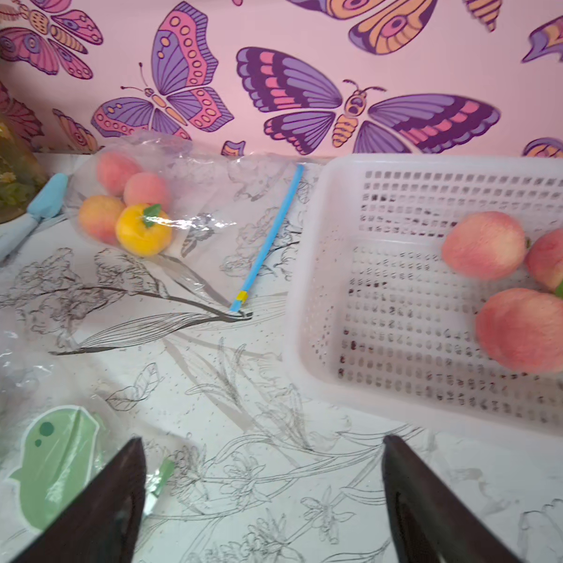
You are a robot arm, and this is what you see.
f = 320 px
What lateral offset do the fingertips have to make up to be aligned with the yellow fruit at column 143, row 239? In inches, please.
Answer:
6.5 inches left, more or less.
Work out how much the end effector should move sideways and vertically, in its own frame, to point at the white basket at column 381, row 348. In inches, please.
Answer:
You'd move 5.0 inches right and 5.3 inches down.
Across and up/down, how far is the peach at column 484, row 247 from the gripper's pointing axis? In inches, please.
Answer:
Shift 8.8 inches right and 1.2 inches down.
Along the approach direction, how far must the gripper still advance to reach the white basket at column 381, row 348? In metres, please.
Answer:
Roughly 0.216 metres.
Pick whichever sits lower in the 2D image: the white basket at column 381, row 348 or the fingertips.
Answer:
In the 2D image, the fingertips appear lower than the white basket at column 381, row 348.
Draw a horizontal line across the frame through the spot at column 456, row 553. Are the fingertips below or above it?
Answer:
In the frame, the fingertips are above the spot at column 456, row 553.
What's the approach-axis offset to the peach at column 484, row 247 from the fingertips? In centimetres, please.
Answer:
Around 23.9 centimetres forward.
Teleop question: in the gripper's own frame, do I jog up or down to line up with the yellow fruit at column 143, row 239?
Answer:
It's down.
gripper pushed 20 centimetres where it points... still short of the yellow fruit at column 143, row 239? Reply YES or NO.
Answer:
YES
